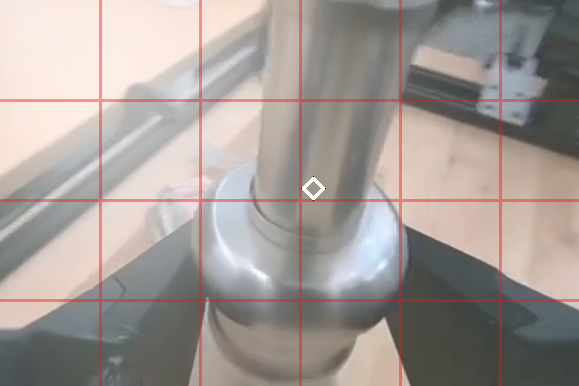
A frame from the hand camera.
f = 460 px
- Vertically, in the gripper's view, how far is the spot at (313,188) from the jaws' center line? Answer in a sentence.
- In the eye-in-hand camera, the up/down gap between the gripper's aim and the spot at (313,188) is 1.2 in up.
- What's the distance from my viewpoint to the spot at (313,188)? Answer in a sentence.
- The distance between the lens and the spot at (313,188) is 2.6 in.
